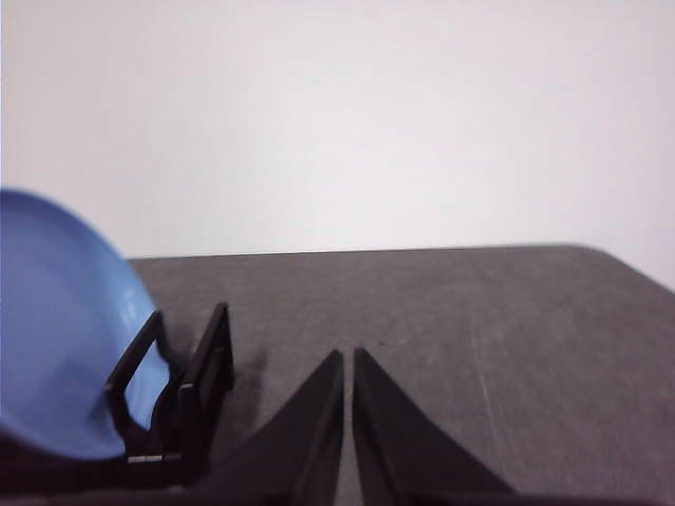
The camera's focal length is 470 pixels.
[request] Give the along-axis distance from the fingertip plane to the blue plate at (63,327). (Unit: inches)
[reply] 7.8 in
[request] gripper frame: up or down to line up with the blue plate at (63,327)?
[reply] down
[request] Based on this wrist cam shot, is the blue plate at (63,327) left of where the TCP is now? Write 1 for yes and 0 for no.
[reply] 1
